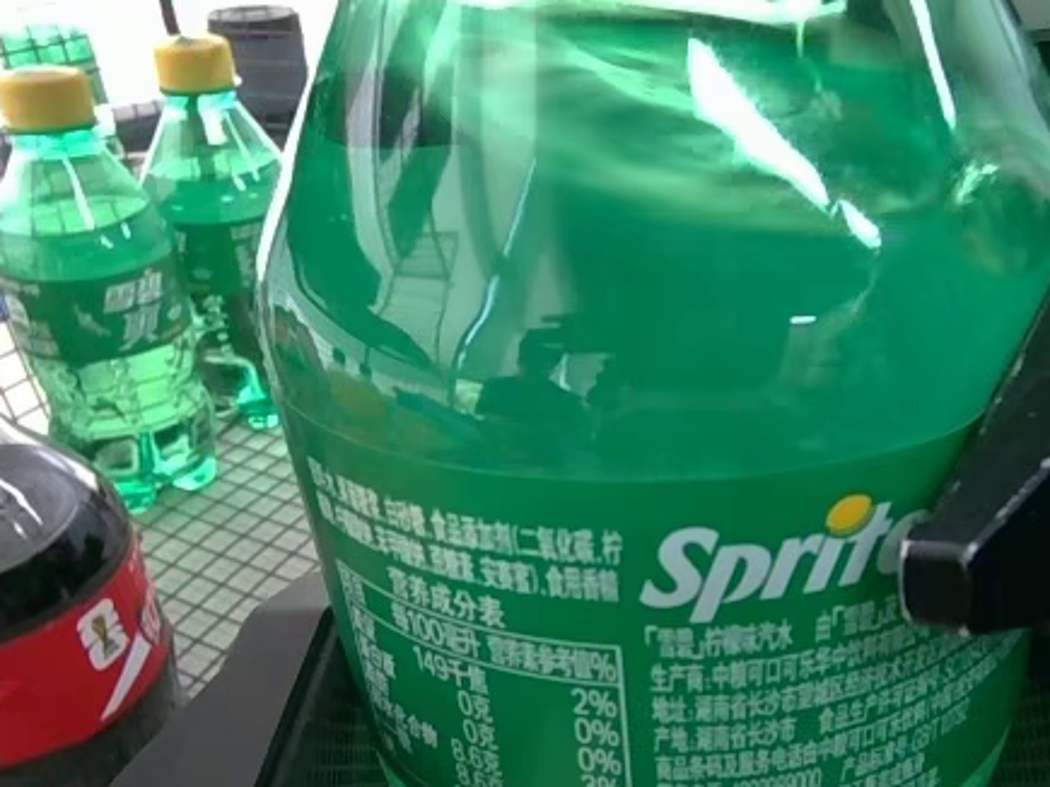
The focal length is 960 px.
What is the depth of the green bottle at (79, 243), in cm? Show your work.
Physical span: about 16.0 cm
Edge pixels: (31, 68), (151, 503)
Apparent span = sqrt((151 - 31)^2 + (503 - 68)^2) = 451 px
Depth = focal length * physical span / apparent span = 960 * 16.0 / 451 = 34.1 cm
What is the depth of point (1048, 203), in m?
0.061
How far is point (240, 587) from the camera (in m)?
0.351
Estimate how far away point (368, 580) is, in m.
0.063
